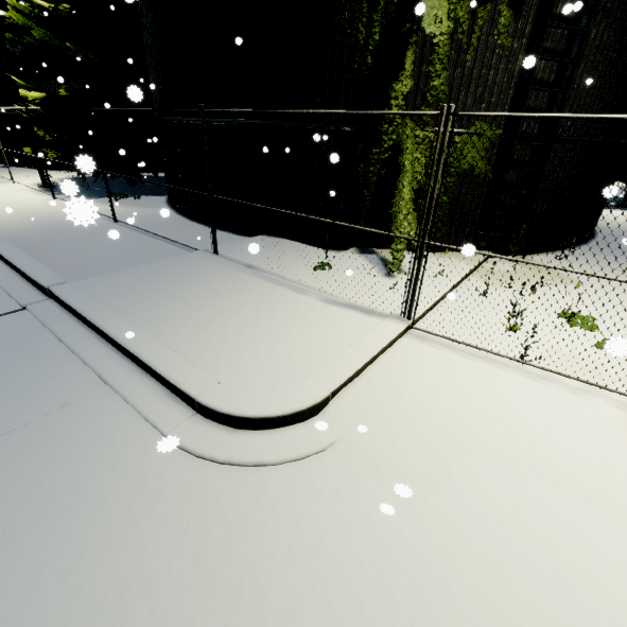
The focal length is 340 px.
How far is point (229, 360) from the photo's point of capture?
4.35m

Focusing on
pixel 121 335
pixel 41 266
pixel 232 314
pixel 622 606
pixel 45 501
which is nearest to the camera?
pixel 622 606

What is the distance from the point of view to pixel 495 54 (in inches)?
275

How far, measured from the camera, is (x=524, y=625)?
90.4 inches

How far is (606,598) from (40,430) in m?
5.20

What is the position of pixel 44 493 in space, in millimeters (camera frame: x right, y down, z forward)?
(-2353, 1576, 2973)

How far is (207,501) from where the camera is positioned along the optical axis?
2.98m

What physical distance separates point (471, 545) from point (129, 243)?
9.54 meters

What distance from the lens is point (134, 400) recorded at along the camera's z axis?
3.92 metres

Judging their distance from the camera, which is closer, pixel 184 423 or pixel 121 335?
pixel 184 423

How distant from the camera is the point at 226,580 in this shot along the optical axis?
2.46m

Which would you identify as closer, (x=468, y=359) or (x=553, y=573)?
(x=553, y=573)

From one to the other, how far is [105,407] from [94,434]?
40 centimetres

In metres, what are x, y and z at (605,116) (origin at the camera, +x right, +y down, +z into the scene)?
(2.94, -1.98, 3.41)

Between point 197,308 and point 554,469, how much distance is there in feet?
16.7

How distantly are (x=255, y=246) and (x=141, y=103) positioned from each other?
50.5 feet

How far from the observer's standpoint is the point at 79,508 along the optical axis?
2.88m

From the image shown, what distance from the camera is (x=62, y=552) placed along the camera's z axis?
8.48 feet

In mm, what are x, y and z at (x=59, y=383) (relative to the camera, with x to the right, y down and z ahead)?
(-3142, 869, 4221)

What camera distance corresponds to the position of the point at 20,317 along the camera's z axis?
5593 millimetres

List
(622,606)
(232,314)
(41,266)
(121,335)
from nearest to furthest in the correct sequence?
(622,606) → (121,335) → (232,314) → (41,266)

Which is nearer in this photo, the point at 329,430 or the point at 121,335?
the point at 329,430

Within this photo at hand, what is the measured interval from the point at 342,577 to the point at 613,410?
380cm
